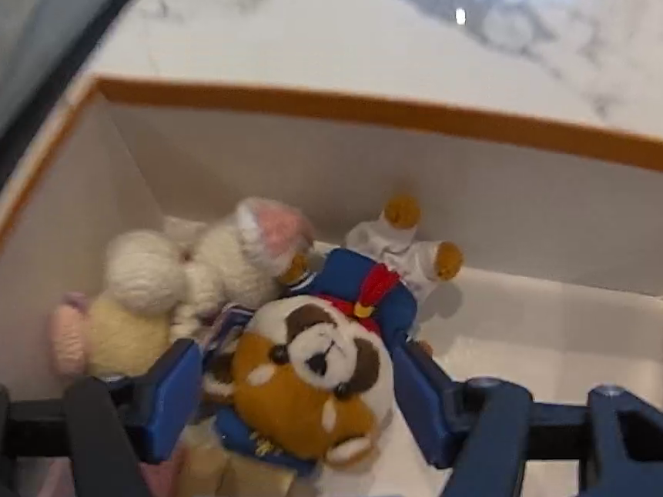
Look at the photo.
How much is the width of the brown dog plush at (306, 377)? Reply in plain English. -> I'd estimate 70 mm.
Work out how far the brown dog plush at (306, 377) is from the camera's viewpoint. Reply in plain English. -> 219 mm, roughly.
